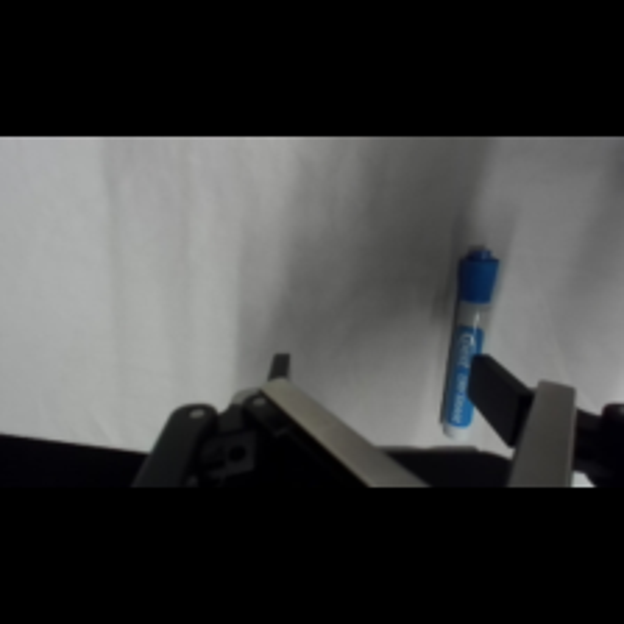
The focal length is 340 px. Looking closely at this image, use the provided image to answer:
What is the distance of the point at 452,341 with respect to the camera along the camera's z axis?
214 millimetres

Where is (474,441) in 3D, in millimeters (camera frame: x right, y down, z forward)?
(116, 90, 241)

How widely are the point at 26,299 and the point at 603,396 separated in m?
0.394

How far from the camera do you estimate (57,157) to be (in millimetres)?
198

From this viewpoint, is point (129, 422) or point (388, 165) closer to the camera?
point (388, 165)

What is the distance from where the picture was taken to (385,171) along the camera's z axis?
0.188 m

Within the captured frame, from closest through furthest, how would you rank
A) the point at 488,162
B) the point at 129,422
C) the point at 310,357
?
the point at 488,162, the point at 310,357, the point at 129,422

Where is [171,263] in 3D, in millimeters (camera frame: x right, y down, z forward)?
(-90, -34, 214)

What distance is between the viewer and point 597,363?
0.708 feet

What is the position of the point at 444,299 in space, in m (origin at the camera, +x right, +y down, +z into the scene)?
(0.081, -0.010, 0.209)

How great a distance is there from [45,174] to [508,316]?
29.4 centimetres

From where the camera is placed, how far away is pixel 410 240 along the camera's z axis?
0.654 ft

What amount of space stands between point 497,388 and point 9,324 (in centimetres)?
30.5

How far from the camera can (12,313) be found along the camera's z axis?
0.770ft

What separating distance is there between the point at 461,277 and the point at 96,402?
273 mm

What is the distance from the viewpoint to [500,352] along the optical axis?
0.218 metres

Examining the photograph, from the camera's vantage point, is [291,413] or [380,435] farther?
[380,435]

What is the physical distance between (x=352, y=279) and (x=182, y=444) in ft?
0.481

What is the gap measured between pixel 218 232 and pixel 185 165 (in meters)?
0.041

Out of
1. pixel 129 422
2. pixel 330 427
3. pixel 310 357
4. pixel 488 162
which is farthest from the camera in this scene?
pixel 129 422

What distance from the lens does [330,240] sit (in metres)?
0.203

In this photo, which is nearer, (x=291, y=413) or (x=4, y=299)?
(x=291, y=413)

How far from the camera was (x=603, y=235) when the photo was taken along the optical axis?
191mm
